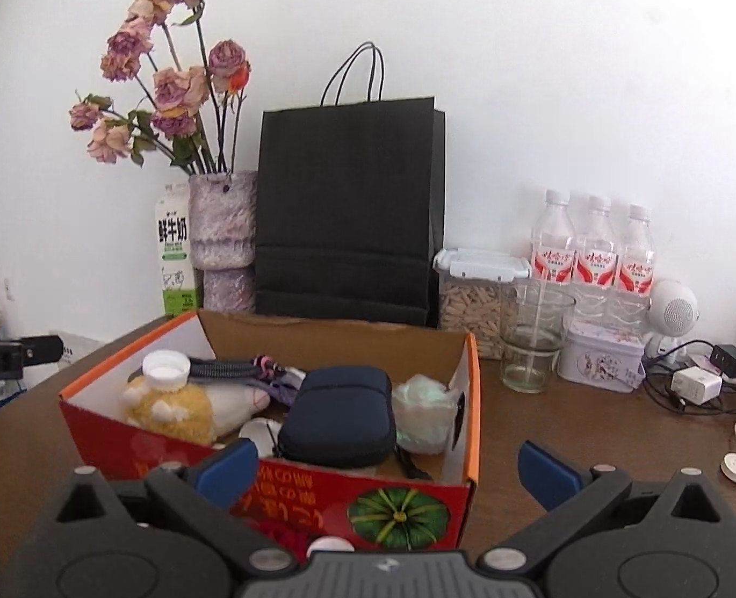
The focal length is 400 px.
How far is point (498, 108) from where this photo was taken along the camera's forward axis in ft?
1.66

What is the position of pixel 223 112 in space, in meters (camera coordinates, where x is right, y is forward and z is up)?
(-0.201, 0.489, 0.264)

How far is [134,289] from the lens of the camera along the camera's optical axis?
83.6cm

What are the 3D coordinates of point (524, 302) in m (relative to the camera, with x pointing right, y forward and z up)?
(0.175, 0.425, -0.001)

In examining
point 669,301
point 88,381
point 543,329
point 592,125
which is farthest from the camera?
point 592,125

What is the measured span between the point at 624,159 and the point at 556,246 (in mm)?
182

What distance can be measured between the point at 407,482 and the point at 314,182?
0.42 metres

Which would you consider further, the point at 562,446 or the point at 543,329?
the point at 543,329

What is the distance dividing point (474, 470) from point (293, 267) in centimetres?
41.0

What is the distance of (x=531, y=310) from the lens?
16.35 inches

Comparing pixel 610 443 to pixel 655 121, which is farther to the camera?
pixel 655 121

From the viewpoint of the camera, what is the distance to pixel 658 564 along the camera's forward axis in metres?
0.04

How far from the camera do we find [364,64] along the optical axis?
1.778 ft

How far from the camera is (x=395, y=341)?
16.23 inches

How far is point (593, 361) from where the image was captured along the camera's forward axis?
0.42 metres

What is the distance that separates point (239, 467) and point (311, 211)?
44.7cm

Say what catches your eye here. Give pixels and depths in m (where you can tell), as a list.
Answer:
- glass [534,344]
- box [335,489]: 0.200 m

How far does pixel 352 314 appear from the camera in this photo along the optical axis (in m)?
0.53
